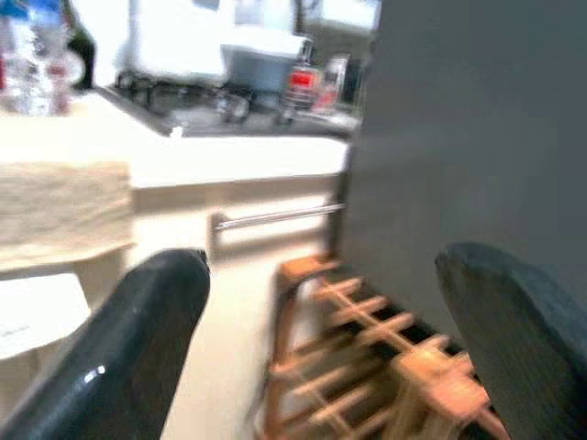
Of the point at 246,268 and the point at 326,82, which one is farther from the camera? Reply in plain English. The point at 326,82 is the more distant one.
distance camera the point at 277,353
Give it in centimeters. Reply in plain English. It's 55.3 centimeters away.
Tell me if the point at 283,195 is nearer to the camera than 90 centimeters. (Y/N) Y
